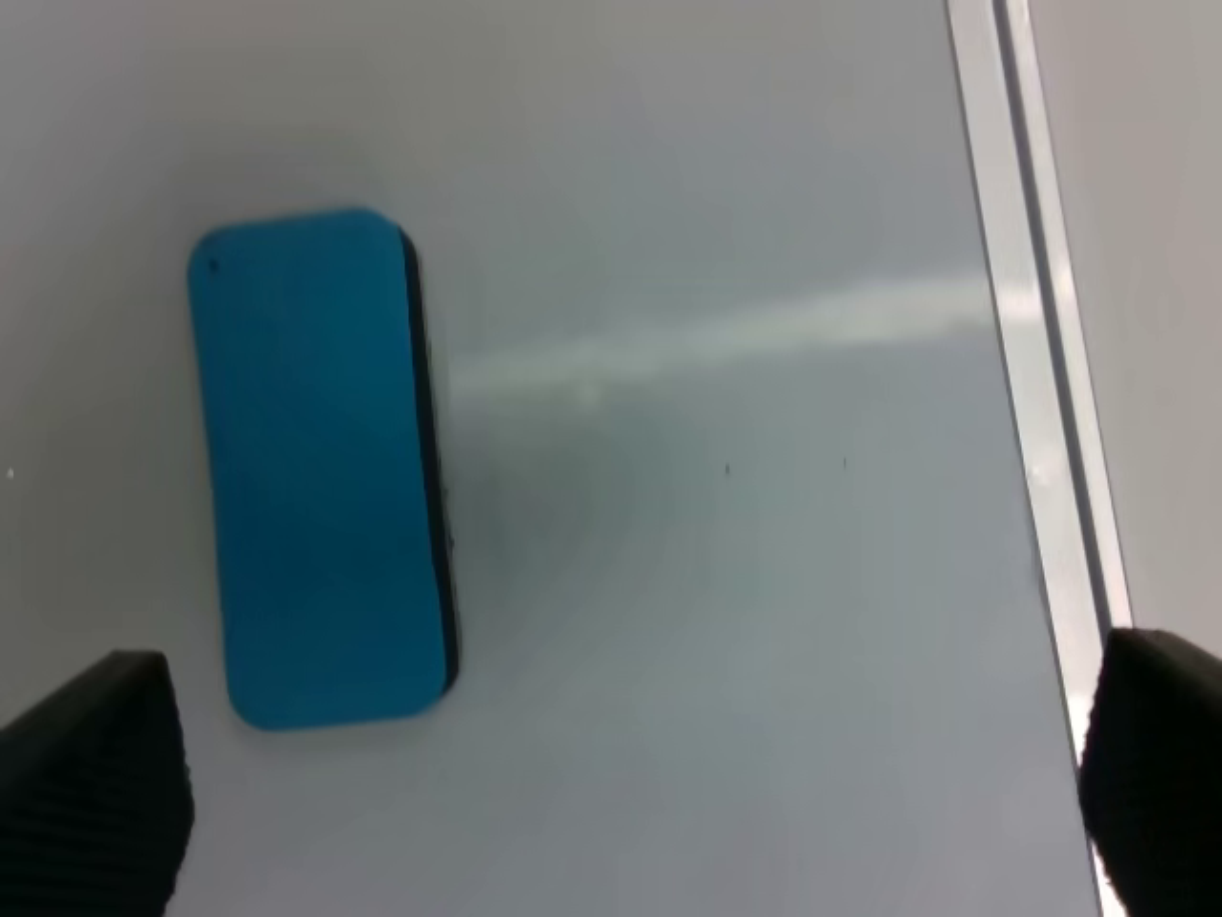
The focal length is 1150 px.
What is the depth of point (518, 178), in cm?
26.2
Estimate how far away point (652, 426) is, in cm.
25.5
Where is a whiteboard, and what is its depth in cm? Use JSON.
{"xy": [621, 805], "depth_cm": 25.1}
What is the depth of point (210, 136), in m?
0.273
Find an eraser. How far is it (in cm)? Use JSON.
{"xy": [327, 469], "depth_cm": 25.8}
